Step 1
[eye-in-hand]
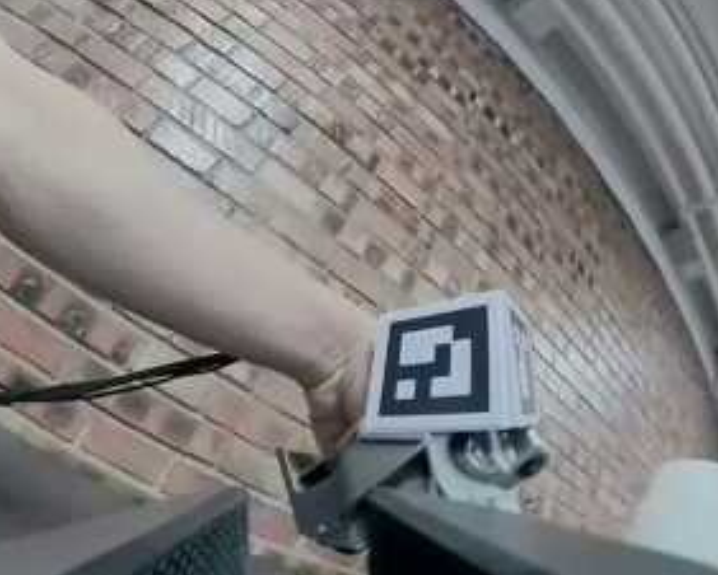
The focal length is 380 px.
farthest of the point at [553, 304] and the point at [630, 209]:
point at [630, 209]
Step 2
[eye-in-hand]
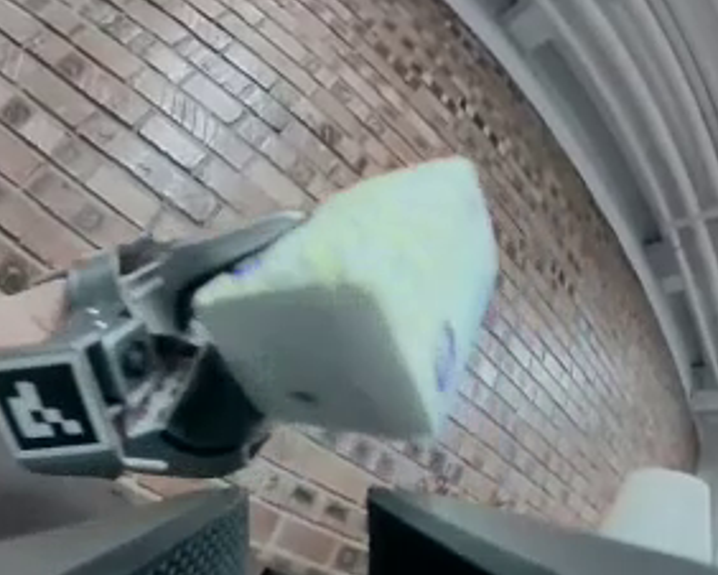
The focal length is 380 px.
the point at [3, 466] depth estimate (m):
0.246
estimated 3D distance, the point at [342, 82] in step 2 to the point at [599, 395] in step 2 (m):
1.300
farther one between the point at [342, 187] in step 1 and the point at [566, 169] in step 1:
point at [566, 169] in step 1
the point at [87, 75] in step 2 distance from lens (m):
0.448
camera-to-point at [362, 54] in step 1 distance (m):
0.799
